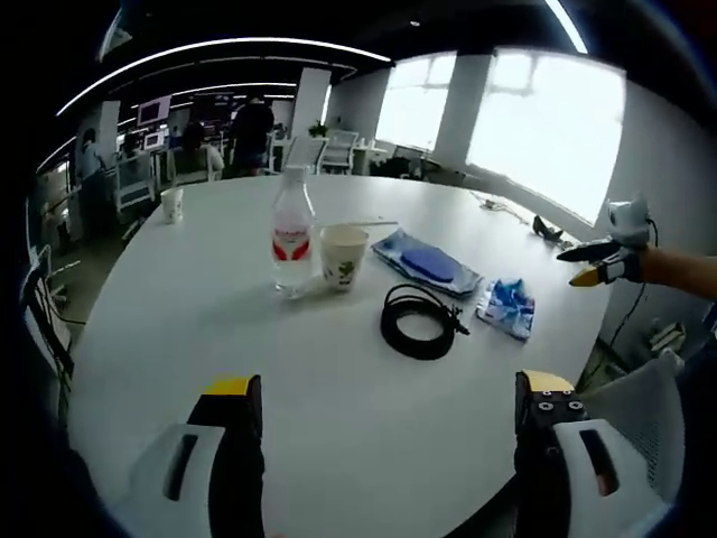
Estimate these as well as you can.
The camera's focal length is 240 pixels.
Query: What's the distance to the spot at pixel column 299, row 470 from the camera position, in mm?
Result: Maybe 142 mm.
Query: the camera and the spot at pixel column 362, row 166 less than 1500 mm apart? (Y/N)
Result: N
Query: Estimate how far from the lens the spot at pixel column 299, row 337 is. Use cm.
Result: Approximately 27 cm.
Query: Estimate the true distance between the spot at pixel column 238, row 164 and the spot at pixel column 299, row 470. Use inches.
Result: I'd say 109 in.
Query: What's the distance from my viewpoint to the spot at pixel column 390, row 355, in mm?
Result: 273 mm or so.
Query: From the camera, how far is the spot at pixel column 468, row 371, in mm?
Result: Close to 268 mm.
